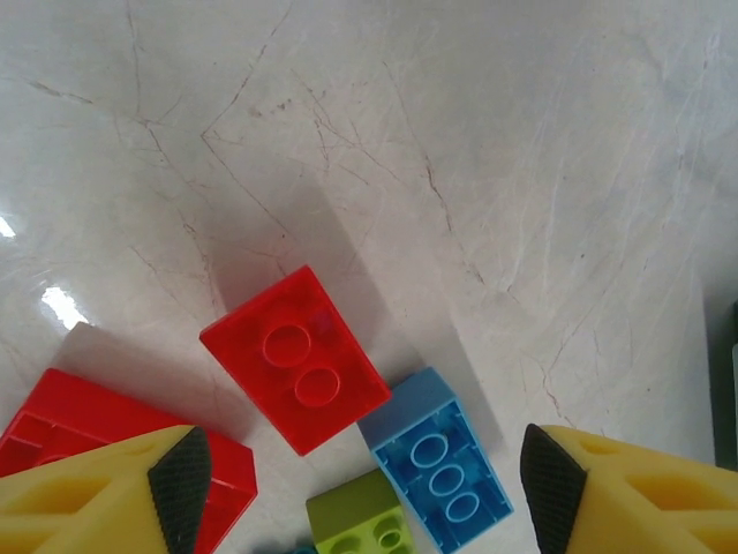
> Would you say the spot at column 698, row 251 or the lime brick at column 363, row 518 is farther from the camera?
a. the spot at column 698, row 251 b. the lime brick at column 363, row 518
a
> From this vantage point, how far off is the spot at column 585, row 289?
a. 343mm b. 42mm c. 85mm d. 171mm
d
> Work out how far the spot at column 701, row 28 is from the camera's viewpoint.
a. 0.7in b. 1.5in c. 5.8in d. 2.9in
c
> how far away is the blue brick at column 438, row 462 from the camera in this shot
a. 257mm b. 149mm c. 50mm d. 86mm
b
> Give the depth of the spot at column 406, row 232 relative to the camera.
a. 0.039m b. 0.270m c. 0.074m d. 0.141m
d
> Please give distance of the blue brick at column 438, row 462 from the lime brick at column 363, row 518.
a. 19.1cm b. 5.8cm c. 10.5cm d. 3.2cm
d
